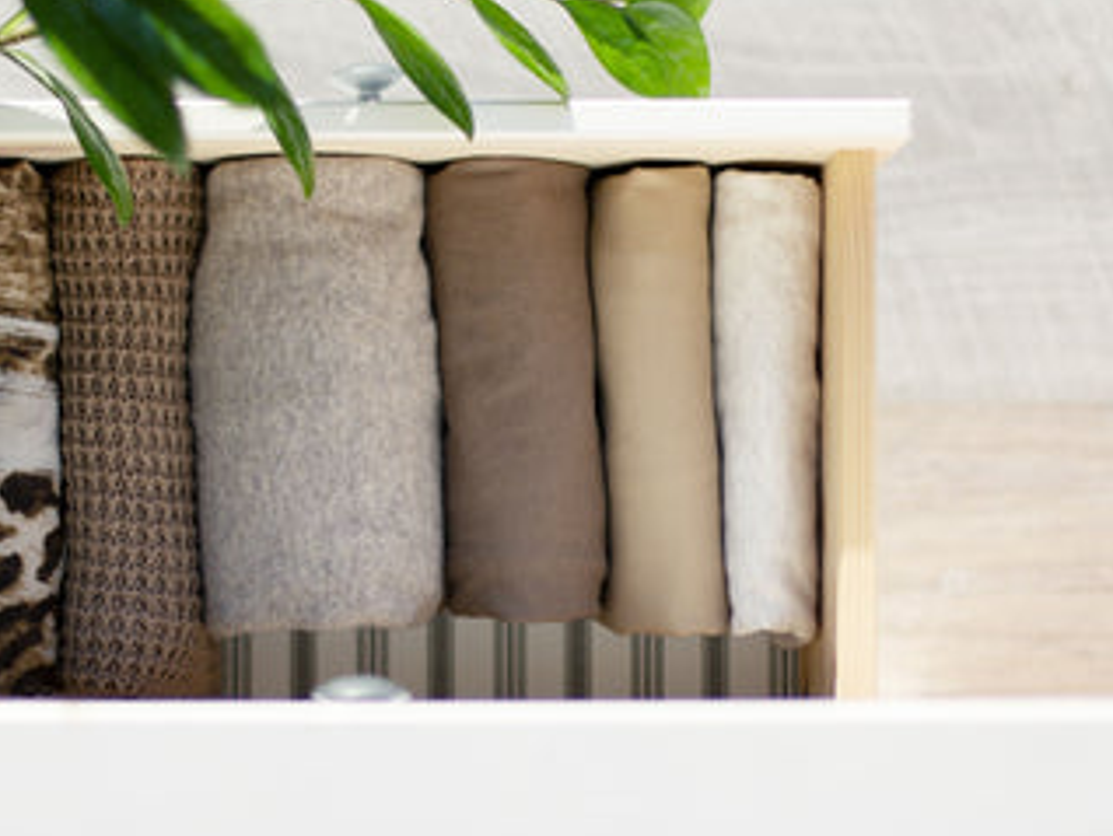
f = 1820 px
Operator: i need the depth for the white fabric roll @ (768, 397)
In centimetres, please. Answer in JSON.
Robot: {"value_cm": 79.1}
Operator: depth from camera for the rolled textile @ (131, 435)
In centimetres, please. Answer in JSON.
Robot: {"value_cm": 77.6}
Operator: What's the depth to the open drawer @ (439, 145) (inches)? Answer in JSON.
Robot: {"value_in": 29.9}
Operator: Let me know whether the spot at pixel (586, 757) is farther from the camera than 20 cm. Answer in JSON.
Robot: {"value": true}
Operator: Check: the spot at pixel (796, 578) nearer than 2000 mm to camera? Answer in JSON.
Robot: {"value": true}
